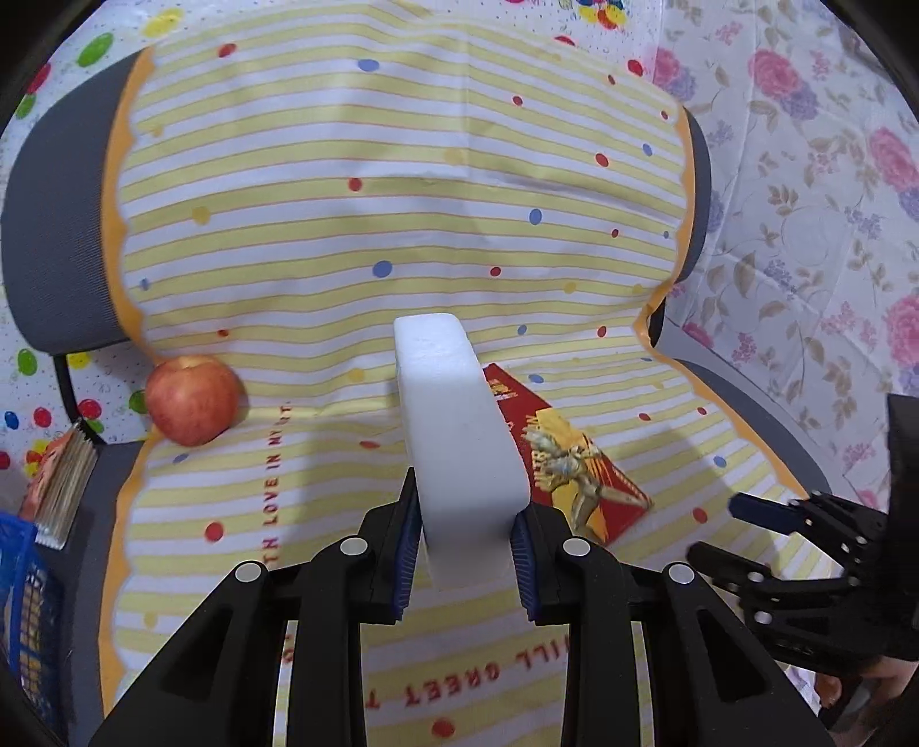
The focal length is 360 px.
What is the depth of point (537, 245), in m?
0.288
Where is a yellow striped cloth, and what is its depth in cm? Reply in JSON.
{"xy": [317, 172], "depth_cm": 18.5}
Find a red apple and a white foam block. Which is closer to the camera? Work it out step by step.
Red apple: pixel (193, 392), depth ~ 20.2 cm
White foam block: pixel (470, 473), depth ~ 8.9 cm
Comparison: 8.9 < 20.2
Answer: white foam block
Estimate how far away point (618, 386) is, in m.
0.342
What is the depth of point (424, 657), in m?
0.126
